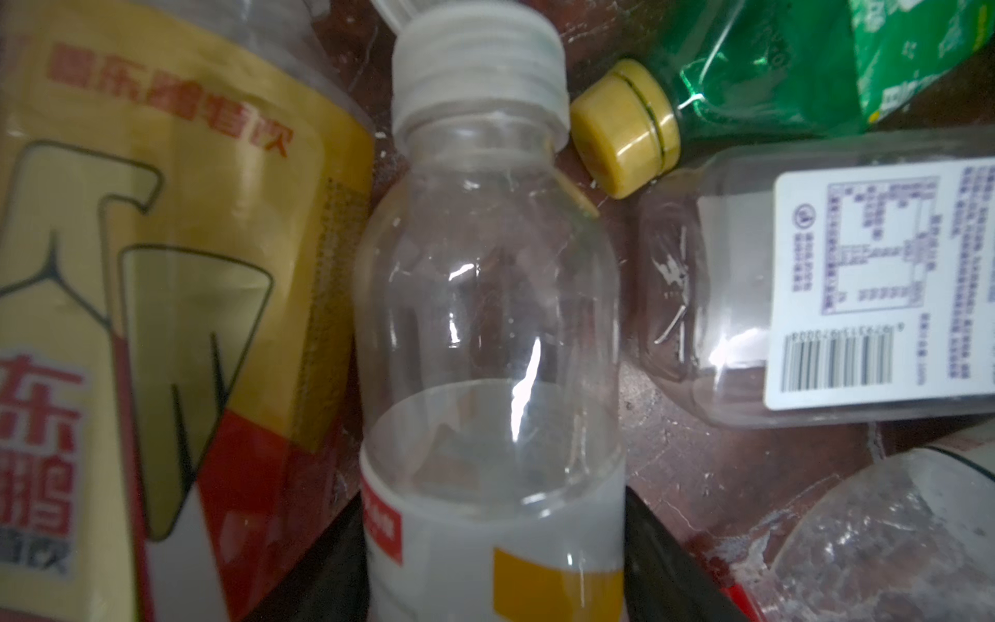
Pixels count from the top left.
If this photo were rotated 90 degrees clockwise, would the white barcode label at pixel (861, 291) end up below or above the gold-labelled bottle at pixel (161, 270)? below
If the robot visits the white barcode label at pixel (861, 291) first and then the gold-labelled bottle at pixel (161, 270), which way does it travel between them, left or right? left
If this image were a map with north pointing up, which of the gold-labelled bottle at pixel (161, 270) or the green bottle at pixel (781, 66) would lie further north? the green bottle
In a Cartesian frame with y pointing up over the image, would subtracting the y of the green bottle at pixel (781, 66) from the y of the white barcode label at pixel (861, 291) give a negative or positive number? negative
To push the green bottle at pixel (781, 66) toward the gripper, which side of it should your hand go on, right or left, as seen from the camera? right
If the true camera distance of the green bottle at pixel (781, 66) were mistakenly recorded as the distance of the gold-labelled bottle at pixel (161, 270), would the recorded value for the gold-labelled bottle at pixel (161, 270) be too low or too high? too high
